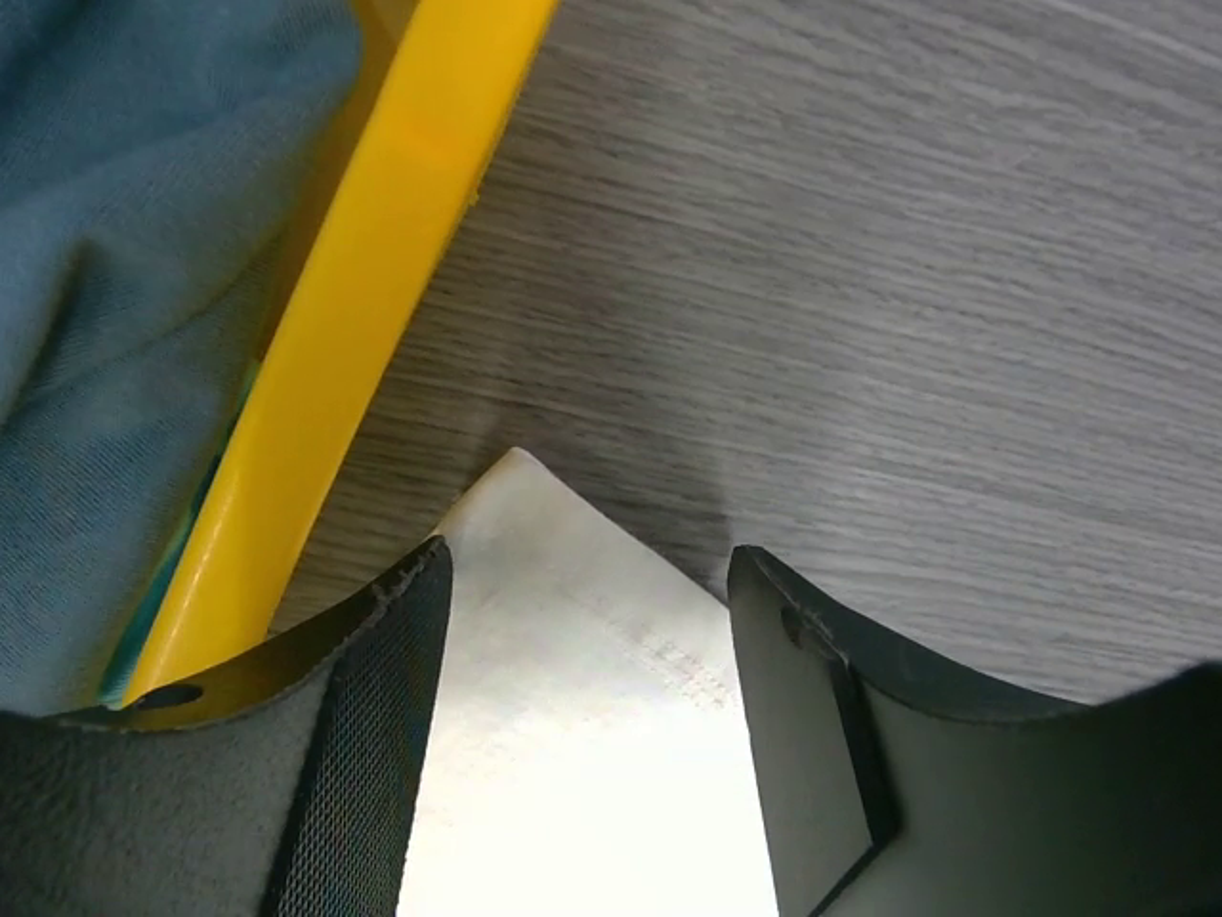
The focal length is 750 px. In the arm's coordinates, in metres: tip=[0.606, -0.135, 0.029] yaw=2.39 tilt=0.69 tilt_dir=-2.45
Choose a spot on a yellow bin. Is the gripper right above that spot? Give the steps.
Yellow bin: at (464, 56)
Going straight down, the gripper lands at: (593, 545)
Offset right in the picture ≈ -0.021 m
Offset up in the picture ≈ 0.079 m
Picture right, in the arm's axes = (cos(yaw), sin(yaw)) = (cos(2.39), sin(2.39)) = (-0.731, 0.683)
Picture up, in the arm's axes = (-sin(yaw), cos(yaw)) = (-0.683, -0.731)
Move = offset right × picture right + offset up × picture up = -0.021 × (-0.731, 0.683) + 0.079 × (-0.683, -0.731) = (-0.039, -0.072) m
Target = tip + move = (0.606, -0.135) + (-0.039, -0.072) = (0.567, -0.207) m
Length of the move = √((-0.039)² + (-0.072)²) = 0.082 m
Lined up (within 0.02 m)? 0.082 ≥ 0.02, so no
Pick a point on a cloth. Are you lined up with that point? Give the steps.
Cloth: at (587, 782)
Going straight down, the gripper lands at: (593, 545)
Offset right in the picture ≈ -0.001 m
Offset up in the picture ≈ -0.056 m
Picture right, in the arm's axes = (cos(yaw), sin(yaw)) = (cos(2.39), sin(2.39)) = (-0.731, 0.683)
Picture up, in the arm's axes = (-sin(yaw), cos(yaw)) = (-0.683, -0.731)
Move = offset right × picture right + offset up × picture up = -0.001 × (-0.731, 0.683) + (-0.056) × (-0.683, -0.731) = (0.039, 0.040) m
Target = tip + move = (0.606, -0.135) + (0.039, 0.040) = (0.645, -0.095) m
Length of the move = √(0.039² + 0.040²) = 0.056 m
Lined up (within 0.02 m)? 0.056 ≥ 0.02, so no
